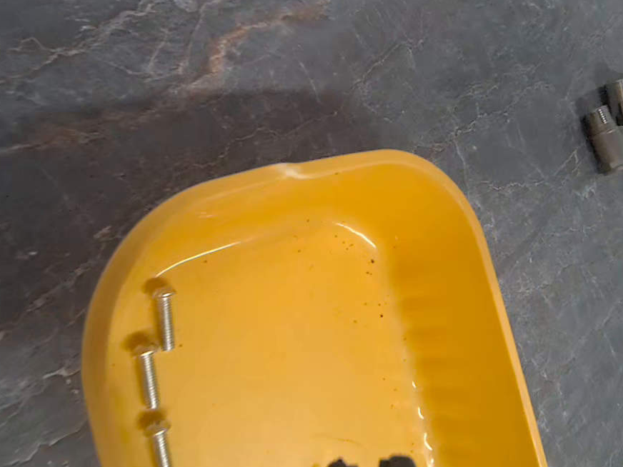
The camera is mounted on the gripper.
What's the z-distance of the point at <369, 260> from the camera (centimeters)? No need to be exact. Just the number. 26
What distance separates the point at <194, 149> from the camera (centimeters)? No need to be exact. Just the number. 22
Verify: the point at <389, 259> has smaller depth from the camera than the point at <139, 330>. (Y/N) N.
Is the gap between the camera and the point at <256, 280> smaller than 10 cm? (Y/N) N.
I need to know which of the point at <379, 61> and the point at <574, 65> is farther from the camera. point at <574, 65>
